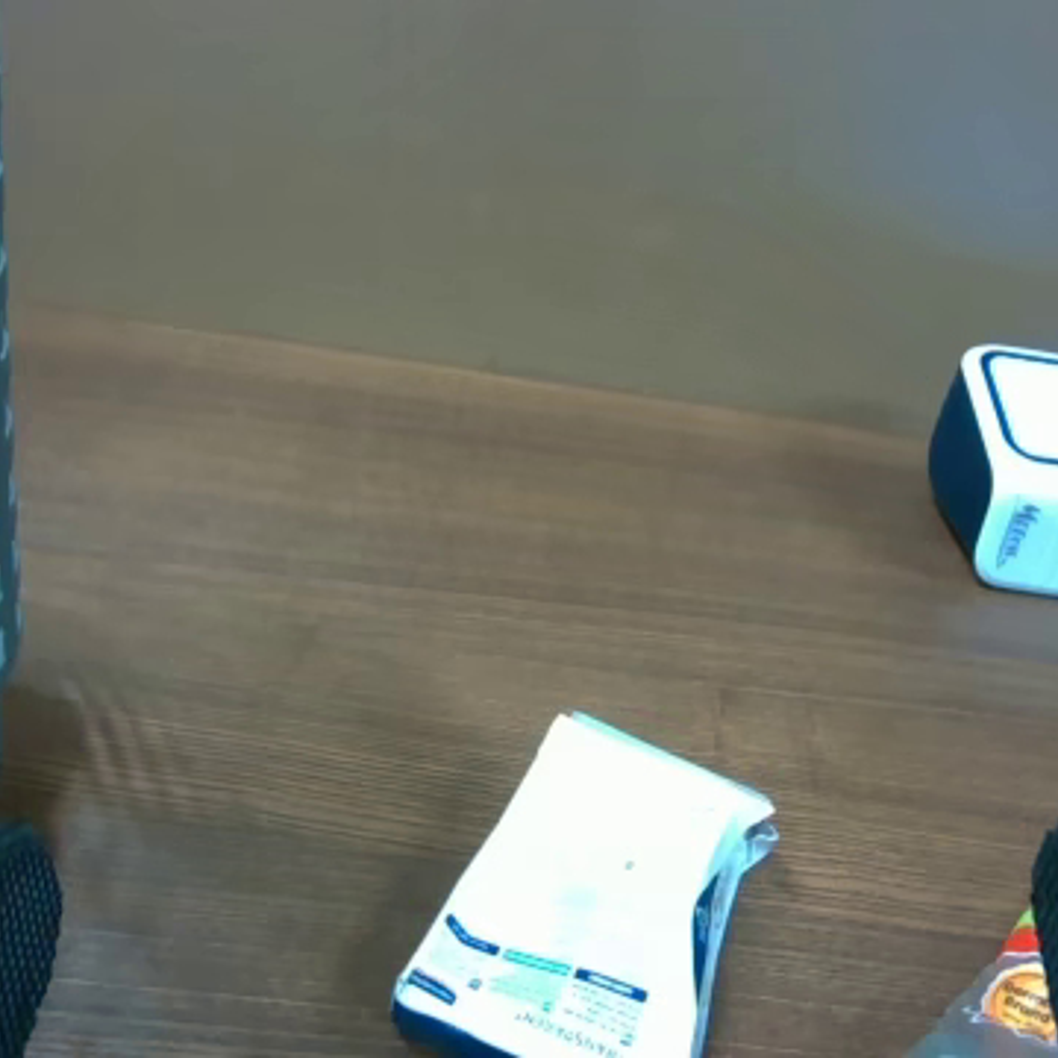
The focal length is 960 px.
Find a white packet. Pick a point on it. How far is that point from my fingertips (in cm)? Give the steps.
Where the fingertips would meet: pixel (542, 869), depth ~ 9.5 cm
White packet: pixel (565, 959), depth ~ 25.1 cm
Forward = object depth - fingertip depth = 25.1 - 9.5 = 15.6 cm
Right of the fingertips ~ 0.5 cm
Down from the fingertips ~ 7.9 cm
Straight-line distance = sqrt(forward**2 + right**2 + down**2) = sqrt(15.6**2 + 0.5**2 + 7.9**2) = 17.5 cm
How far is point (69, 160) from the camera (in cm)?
57.6
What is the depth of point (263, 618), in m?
0.389
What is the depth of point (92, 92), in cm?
55.3
